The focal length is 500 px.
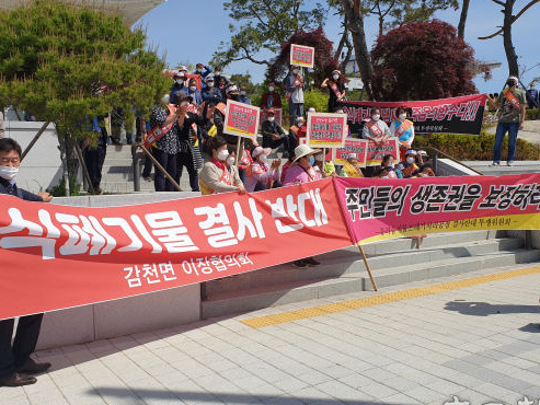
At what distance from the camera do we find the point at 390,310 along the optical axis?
248 inches

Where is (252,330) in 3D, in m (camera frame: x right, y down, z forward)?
(-0.20, 1.43, 5.54)

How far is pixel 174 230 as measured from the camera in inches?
202

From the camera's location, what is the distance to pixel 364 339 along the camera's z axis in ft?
17.1

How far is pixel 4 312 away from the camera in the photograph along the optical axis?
3846 mm

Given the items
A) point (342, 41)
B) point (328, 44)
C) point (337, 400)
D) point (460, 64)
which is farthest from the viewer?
point (342, 41)

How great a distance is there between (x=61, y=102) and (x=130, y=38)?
1.46 meters

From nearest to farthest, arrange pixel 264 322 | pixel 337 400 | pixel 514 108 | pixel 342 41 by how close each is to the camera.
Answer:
pixel 337 400 → pixel 264 322 → pixel 514 108 → pixel 342 41

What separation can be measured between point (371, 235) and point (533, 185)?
3.61 metres

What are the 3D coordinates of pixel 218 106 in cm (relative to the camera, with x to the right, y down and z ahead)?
(-113, -211, 1087)

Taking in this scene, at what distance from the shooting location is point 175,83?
11105 millimetres

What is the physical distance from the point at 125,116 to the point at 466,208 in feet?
18.3

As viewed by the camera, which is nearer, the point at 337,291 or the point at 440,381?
the point at 440,381

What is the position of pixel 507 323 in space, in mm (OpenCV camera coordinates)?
(2710, 1382, 5732)

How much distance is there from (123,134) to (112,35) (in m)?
6.94

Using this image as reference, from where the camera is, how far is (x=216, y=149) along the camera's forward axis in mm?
6379

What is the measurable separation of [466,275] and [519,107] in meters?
5.25

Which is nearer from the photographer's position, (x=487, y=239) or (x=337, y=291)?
(x=337, y=291)

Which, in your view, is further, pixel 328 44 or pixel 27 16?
pixel 328 44

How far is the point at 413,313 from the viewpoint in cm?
615

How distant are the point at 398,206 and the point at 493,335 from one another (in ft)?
8.68

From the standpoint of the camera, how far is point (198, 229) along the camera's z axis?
535 centimetres

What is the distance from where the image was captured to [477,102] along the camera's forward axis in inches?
489
